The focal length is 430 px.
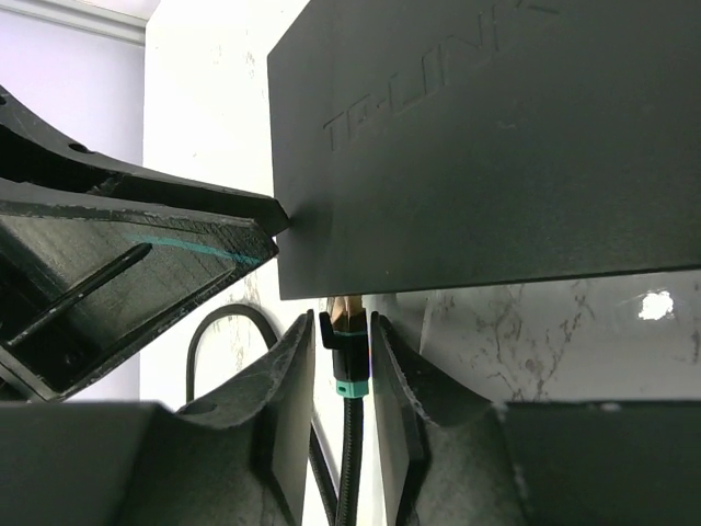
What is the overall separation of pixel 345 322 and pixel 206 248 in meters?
0.050

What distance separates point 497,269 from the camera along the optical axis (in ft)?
0.269

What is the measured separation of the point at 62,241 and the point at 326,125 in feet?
0.279

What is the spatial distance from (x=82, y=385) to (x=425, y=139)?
126 mm

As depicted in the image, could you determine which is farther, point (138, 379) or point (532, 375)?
point (138, 379)

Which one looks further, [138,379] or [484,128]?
[138,379]

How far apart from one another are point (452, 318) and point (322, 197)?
5.5 centimetres

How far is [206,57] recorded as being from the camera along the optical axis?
334mm

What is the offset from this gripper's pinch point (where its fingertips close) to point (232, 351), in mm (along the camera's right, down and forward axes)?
(-77, 38, 142)

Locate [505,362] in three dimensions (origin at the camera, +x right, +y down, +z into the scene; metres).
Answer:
(0.041, 0.025, 0.111)

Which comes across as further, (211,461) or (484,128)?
(484,128)

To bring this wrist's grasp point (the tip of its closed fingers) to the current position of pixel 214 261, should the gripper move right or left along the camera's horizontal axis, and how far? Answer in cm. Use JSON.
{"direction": "left", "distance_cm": 3.9}

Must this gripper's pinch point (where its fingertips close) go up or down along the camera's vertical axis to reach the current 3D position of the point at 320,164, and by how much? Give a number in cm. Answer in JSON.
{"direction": "up", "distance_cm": 5.2}

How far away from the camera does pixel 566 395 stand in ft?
0.319

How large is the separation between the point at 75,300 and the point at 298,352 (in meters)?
0.078

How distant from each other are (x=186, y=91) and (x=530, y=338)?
0.386m

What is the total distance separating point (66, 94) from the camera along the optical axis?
1.898ft

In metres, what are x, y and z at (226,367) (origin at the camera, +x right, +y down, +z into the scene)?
(-0.087, 0.073, 0.303)

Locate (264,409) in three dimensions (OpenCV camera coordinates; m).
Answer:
(-0.014, 0.024, 0.071)

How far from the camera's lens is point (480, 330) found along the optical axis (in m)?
0.118

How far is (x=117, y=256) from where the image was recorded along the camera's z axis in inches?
4.99

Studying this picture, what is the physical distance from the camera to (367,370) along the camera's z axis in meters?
0.146

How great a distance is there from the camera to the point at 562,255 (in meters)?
0.071

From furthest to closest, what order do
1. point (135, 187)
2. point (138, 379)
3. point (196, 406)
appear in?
point (138, 379) → point (135, 187) → point (196, 406)

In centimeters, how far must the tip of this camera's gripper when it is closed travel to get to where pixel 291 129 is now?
7.1

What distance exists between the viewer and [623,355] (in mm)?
87

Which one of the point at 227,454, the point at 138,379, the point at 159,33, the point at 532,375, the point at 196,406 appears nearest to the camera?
the point at 227,454
